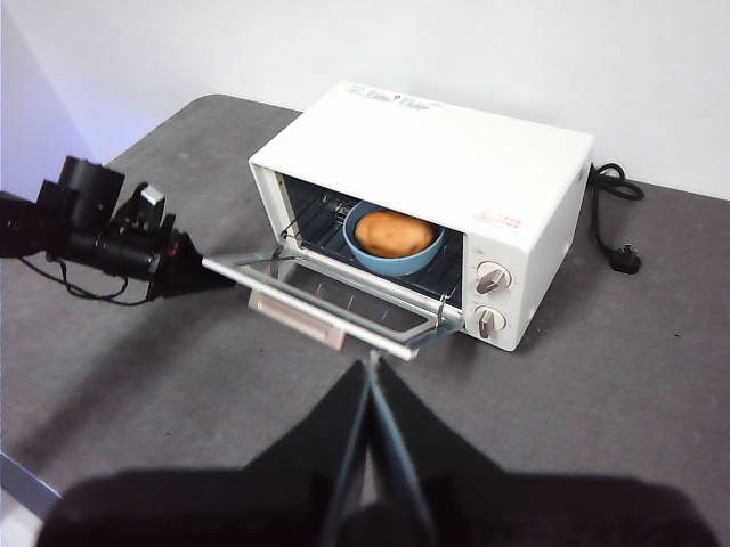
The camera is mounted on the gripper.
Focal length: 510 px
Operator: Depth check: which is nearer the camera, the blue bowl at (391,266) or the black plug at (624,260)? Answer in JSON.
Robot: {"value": "blue bowl"}
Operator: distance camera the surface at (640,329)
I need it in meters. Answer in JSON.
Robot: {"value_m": 0.651}
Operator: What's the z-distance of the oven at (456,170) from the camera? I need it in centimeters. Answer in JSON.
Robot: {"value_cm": 57.2}
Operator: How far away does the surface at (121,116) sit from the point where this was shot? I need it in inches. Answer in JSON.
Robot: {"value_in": 53.4}
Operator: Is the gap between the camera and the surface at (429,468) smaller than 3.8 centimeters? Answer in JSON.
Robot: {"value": false}
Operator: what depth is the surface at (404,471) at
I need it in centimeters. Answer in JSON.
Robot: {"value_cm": 8.3}
